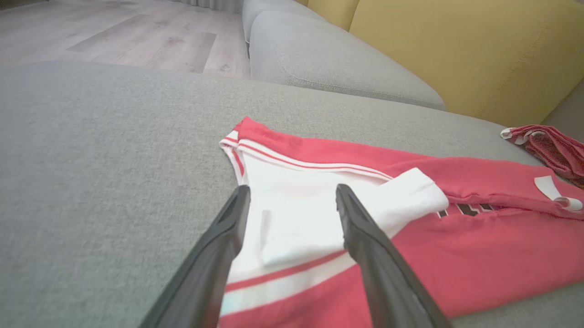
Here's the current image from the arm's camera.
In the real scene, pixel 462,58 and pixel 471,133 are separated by 49 cm, point to point.
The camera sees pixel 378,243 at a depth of 7 cm.
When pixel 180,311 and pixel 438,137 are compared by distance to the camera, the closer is pixel 180,311.
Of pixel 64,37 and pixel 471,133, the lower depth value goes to pixel 471,133.
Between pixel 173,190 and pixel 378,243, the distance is 14 cm.
